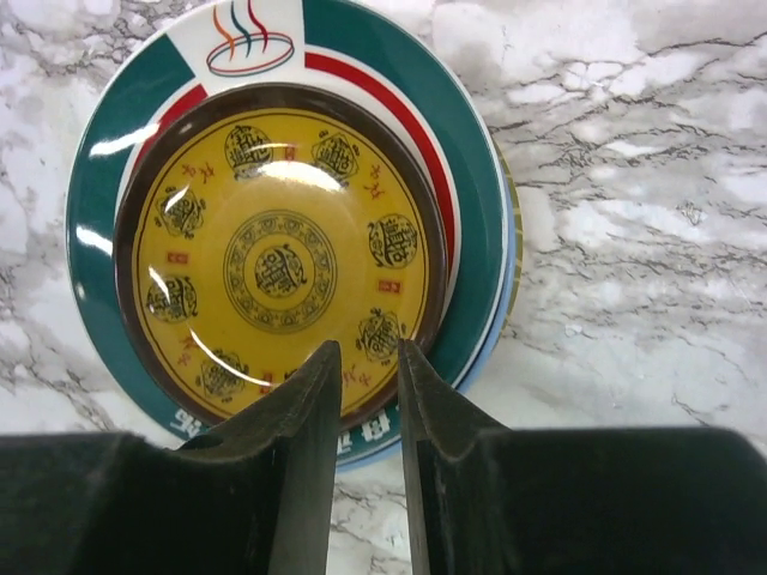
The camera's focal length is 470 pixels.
* **the yellow plate at [282, 270] left/right of gripper:** Left.
* **TCP to the yellow plate at [282, 270] along tool axis:** 6.1 cm.
